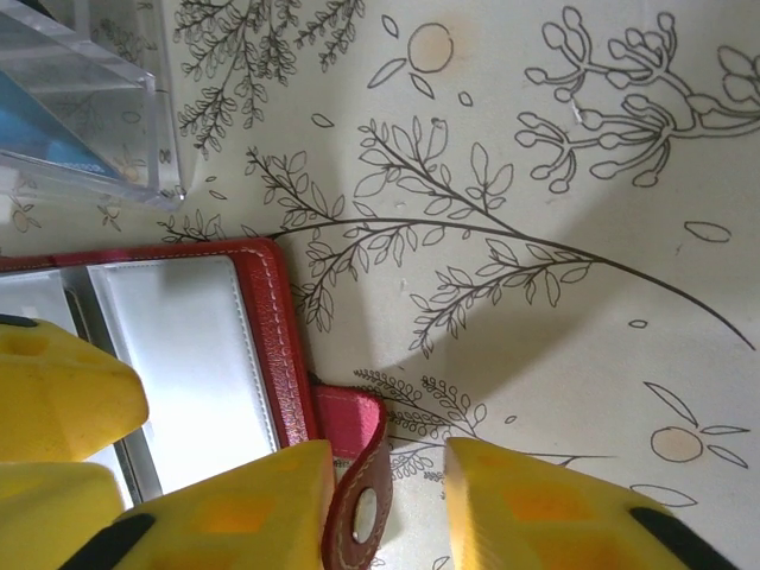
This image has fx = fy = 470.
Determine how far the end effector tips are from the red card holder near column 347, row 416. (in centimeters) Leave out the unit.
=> 2.9
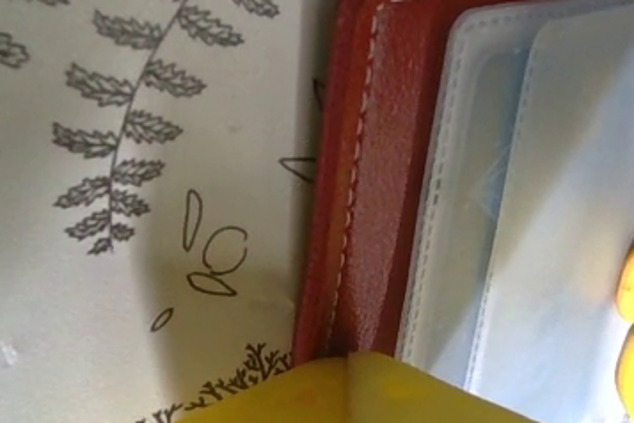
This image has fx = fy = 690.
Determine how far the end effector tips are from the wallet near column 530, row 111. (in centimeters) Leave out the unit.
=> 4.5
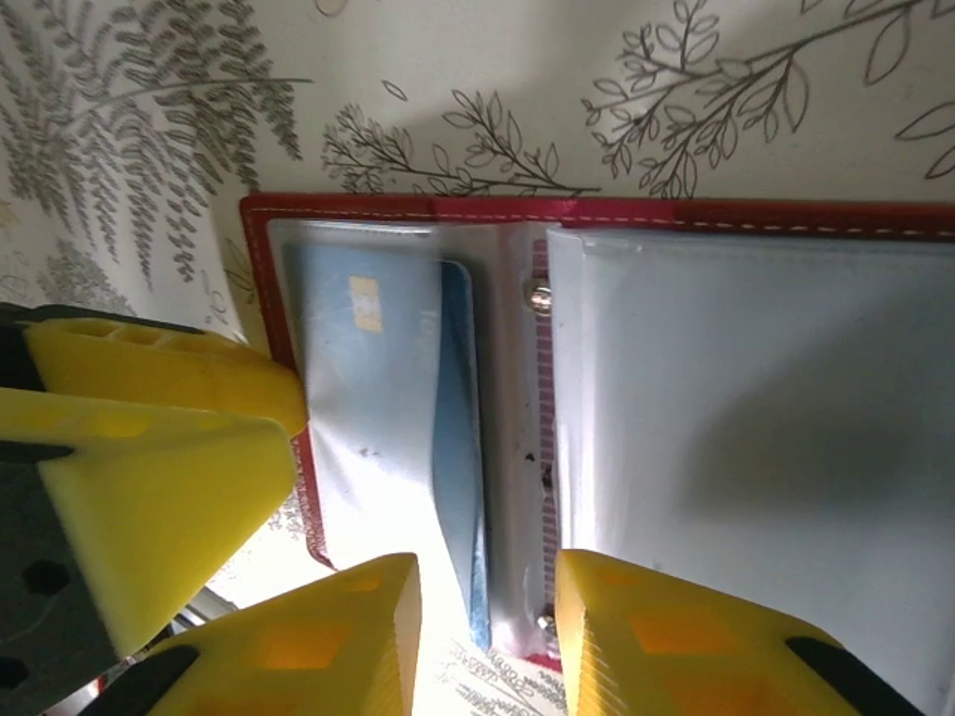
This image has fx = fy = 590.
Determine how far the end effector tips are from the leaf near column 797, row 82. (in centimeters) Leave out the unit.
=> 8.2
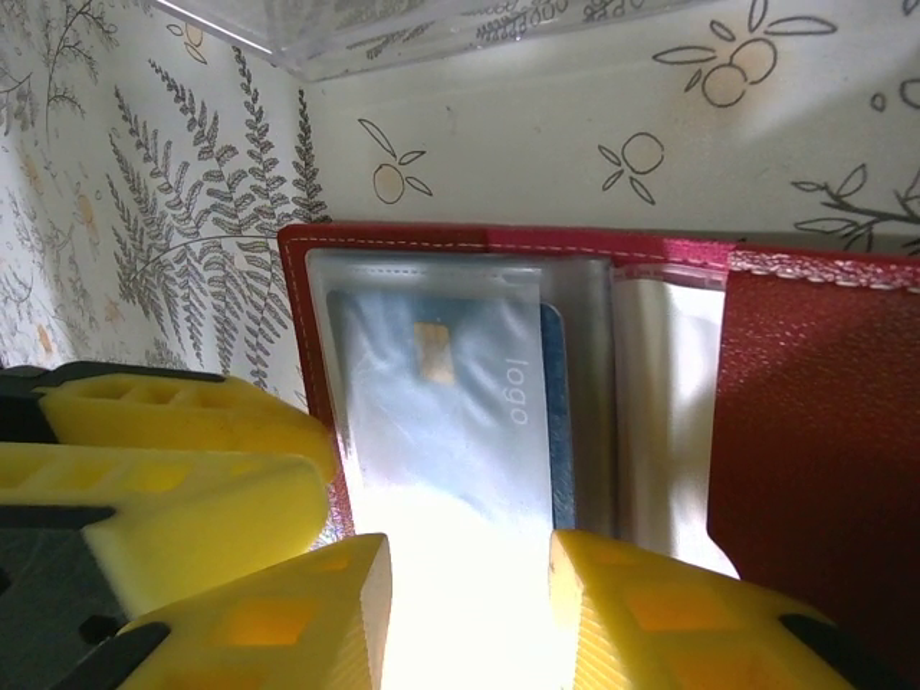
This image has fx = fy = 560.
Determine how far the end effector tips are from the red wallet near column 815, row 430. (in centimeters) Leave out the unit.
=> 5.5
